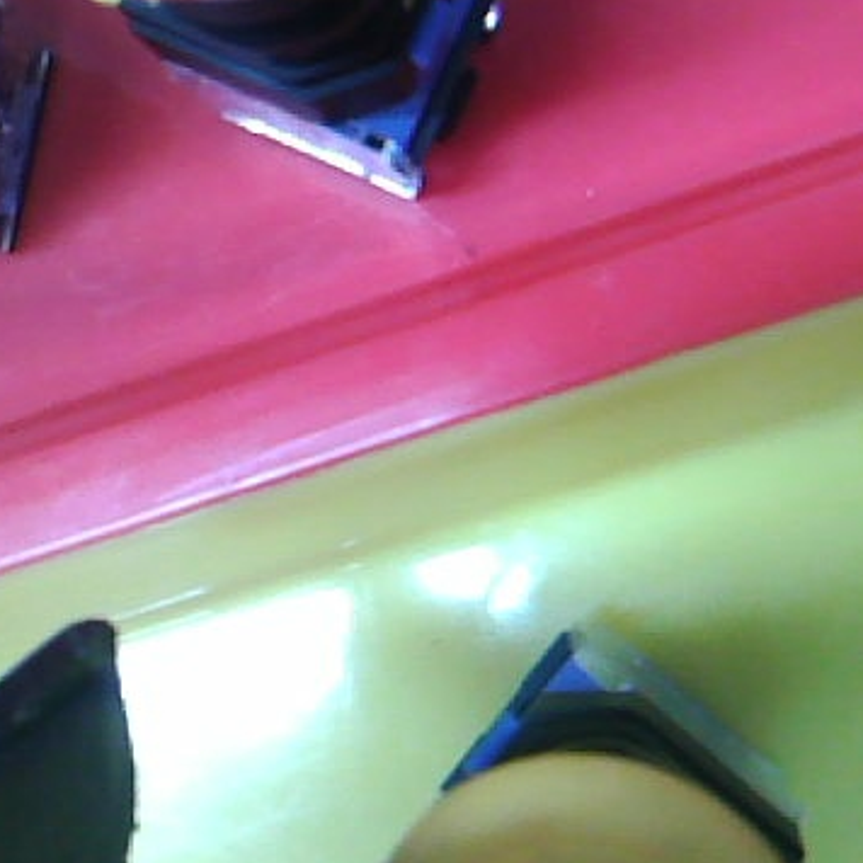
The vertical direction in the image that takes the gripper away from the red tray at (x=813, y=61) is down.
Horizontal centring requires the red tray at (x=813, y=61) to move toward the left.
